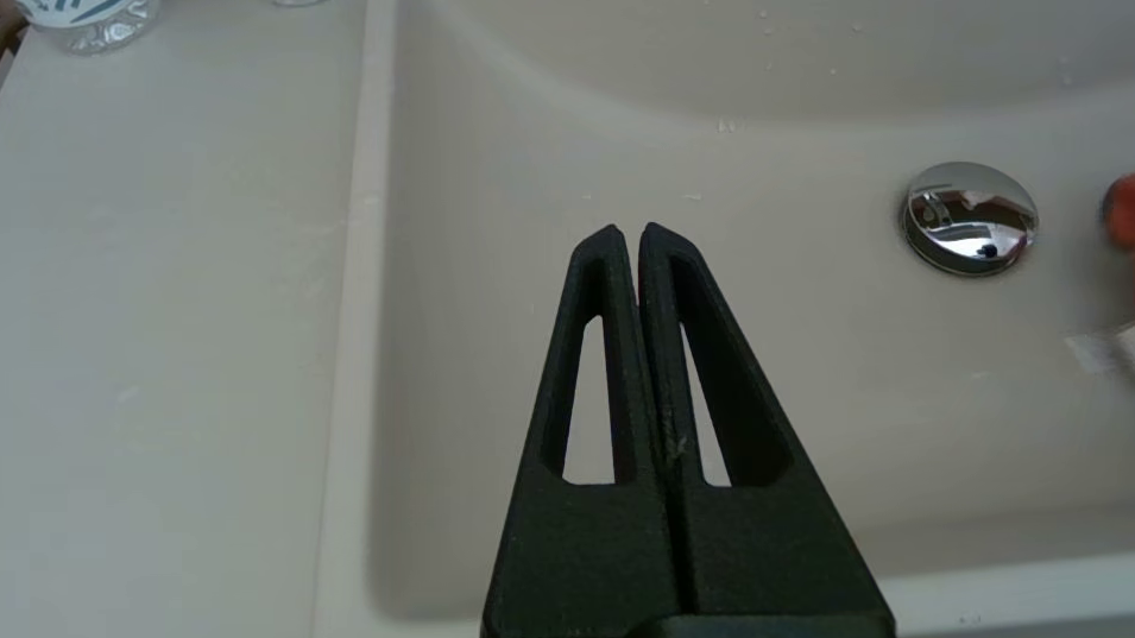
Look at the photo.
How far away does the drain plug sit from the point where this was shot?
Options: 142 cm | 41 cm | 76 cm
41 cm
I'd like to know the width of the drain plug.
Options: 7 cm | 3 cm
7 cm
